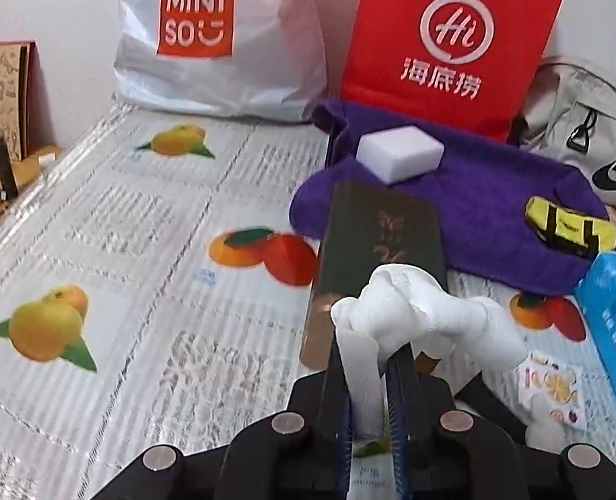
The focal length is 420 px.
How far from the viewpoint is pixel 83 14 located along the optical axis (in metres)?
0.52

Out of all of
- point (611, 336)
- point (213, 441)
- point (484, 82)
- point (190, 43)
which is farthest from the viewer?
point (484, 82)

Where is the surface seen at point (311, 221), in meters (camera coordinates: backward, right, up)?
(-0.323, 0.003, 0.022)

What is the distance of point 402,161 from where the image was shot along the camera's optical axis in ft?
1.26

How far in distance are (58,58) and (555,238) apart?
79.1 centimetres

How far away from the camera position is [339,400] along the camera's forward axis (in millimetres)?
82

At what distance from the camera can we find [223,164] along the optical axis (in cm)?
39.2

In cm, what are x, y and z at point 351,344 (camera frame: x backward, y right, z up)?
(-10.1, 1.0, -2.4)

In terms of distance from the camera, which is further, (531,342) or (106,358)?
(531,342)

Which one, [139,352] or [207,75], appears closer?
[139,352]

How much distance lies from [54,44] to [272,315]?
25.35 inches

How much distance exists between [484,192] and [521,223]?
2.23 inches

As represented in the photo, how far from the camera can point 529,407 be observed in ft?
0.80

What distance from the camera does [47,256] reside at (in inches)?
10.72

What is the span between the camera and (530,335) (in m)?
0.29

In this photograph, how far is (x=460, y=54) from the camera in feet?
1.36

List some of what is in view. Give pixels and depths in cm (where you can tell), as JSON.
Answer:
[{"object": "desk", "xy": [119, 281], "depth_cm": 27.1}, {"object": "white glove", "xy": [415, 308]}]

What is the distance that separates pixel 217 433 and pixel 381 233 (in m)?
0.15
